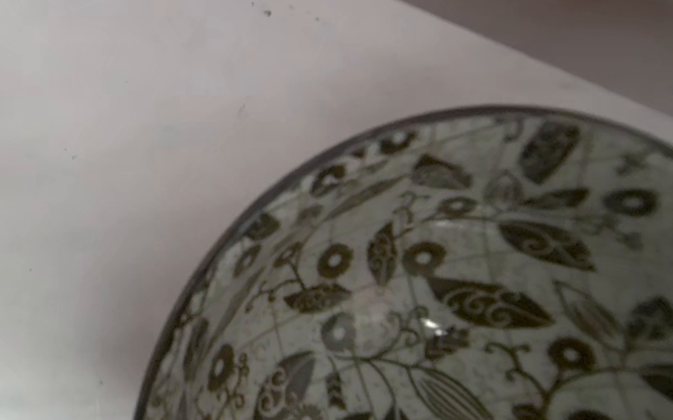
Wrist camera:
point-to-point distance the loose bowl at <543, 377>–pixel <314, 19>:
9.5 centimetres
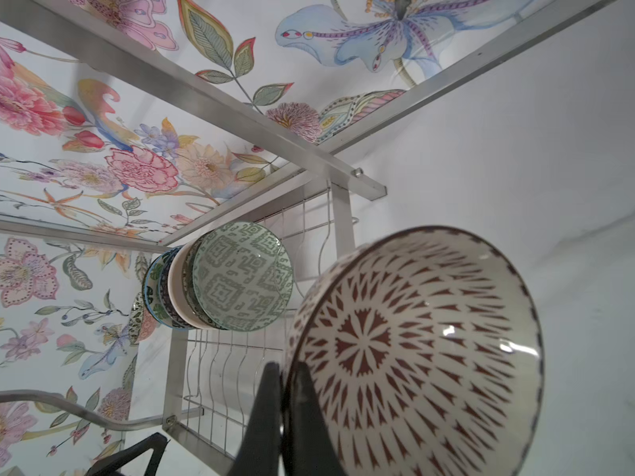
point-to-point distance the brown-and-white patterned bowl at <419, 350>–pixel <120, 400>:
96.0 centimetres
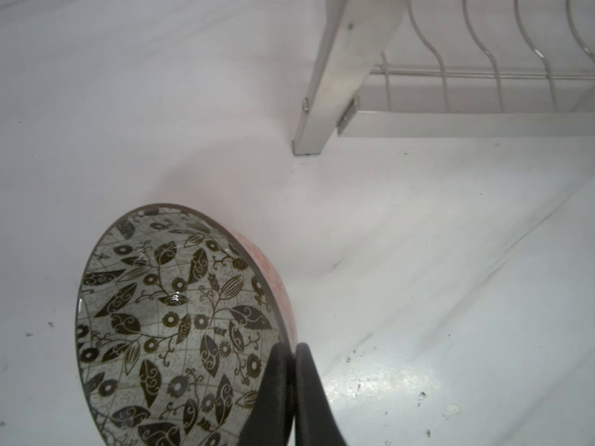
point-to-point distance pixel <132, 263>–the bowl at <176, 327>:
4.1 centimetres
